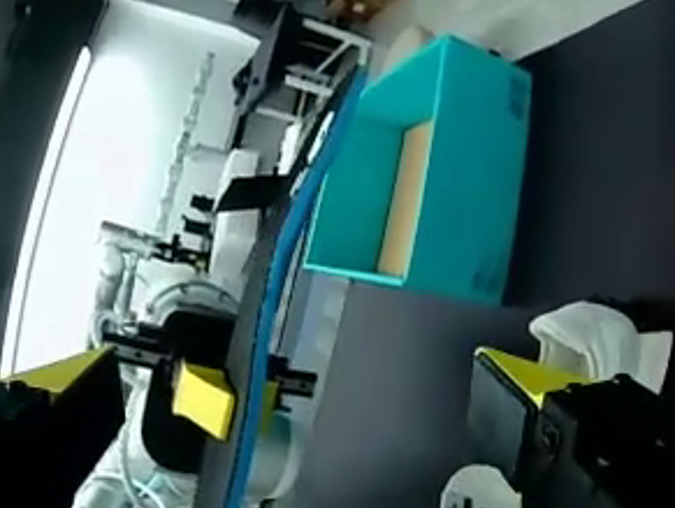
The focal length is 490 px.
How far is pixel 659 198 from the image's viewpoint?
1.216 ft

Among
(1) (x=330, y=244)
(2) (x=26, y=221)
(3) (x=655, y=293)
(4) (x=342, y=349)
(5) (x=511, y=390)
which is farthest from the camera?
(2) (x=26, y=221)

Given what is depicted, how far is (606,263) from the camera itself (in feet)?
1.385

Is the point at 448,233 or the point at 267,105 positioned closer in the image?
the point at 448,233

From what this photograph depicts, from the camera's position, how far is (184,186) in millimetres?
4307

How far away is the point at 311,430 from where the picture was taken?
1010 millimetres

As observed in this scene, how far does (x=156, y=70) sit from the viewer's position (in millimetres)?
4539

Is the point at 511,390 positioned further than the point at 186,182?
No

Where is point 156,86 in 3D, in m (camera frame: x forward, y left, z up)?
(4.548, 1.856, 1.684)

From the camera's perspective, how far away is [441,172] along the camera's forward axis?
519 millimetres

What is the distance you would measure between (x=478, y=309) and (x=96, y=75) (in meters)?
4.981

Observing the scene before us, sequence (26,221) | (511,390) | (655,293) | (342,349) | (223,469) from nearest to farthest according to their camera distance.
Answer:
(511,390), (223,469), (655,293), (342,349), (26,221)

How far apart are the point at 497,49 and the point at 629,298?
1.922m

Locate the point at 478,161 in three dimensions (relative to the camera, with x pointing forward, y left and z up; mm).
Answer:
(539, -164, 103)

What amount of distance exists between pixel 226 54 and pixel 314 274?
165.85 inches

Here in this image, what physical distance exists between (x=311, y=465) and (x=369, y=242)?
1.587 feet

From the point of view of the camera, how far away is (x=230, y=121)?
15.609 ft

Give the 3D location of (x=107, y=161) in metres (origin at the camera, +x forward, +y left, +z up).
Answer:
(4.444, 2.299, 0.883)

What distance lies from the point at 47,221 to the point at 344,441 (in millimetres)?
4545

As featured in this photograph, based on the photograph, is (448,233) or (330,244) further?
(330,244)

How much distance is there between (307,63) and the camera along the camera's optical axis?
4334 millimetres

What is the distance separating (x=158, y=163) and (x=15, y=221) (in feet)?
5.384

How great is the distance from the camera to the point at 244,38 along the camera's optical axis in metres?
4.783
